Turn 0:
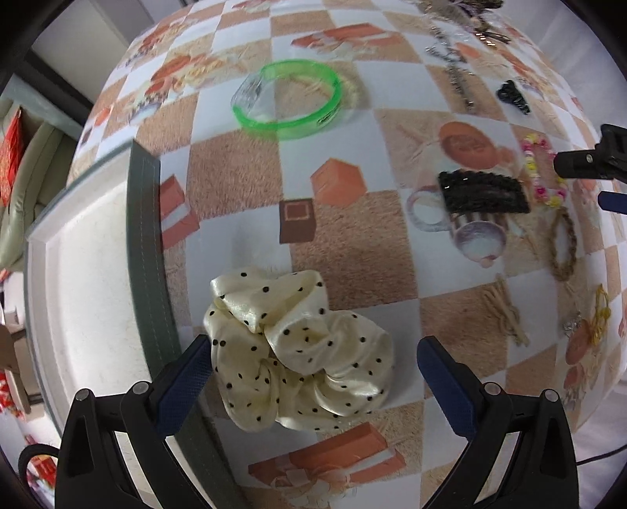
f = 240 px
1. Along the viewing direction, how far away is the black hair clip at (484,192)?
123 mm
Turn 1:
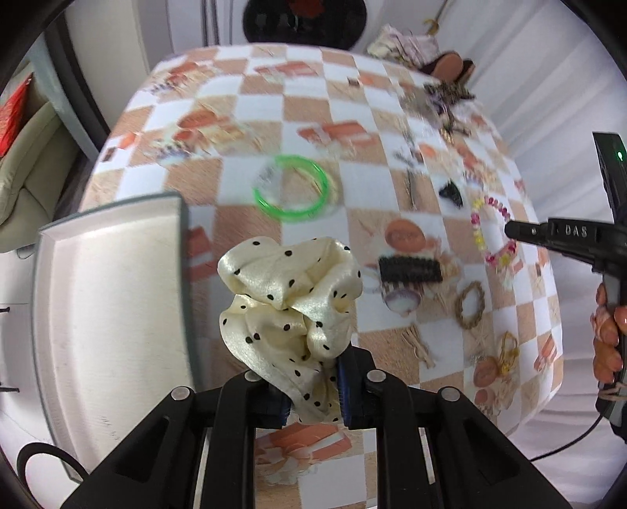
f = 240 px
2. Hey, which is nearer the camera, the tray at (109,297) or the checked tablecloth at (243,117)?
The tray
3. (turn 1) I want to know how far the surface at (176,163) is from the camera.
225 mm
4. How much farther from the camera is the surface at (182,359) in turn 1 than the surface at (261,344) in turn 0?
81 mm
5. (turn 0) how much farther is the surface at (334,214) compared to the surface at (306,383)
32 mm
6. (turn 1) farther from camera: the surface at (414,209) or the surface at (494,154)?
The surface at (494,154)
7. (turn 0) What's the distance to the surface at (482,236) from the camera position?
125 mm
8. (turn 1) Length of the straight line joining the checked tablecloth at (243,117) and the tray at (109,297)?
263 mm
